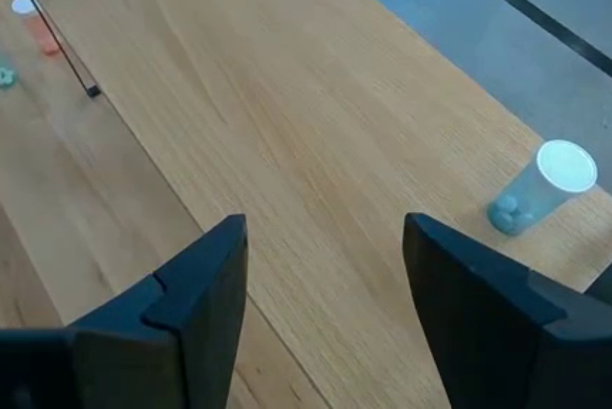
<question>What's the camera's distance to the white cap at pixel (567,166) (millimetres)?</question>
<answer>I'd estimate 202 mm.</answer>
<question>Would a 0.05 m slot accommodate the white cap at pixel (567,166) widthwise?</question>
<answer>Yep.</answer>
